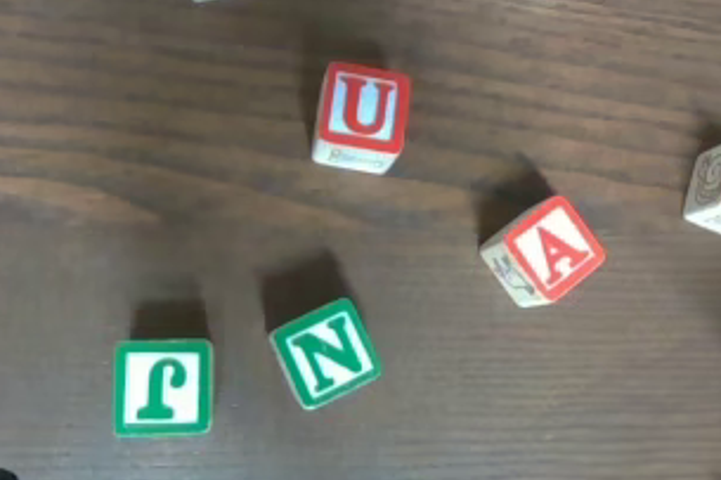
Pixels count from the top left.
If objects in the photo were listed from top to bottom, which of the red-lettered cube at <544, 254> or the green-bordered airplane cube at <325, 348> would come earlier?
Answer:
The red-lettered cube.
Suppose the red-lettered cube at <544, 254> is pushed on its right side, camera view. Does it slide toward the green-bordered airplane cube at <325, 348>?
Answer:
Yes.
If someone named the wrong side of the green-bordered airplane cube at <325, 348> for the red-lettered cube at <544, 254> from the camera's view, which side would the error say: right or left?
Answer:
Left.
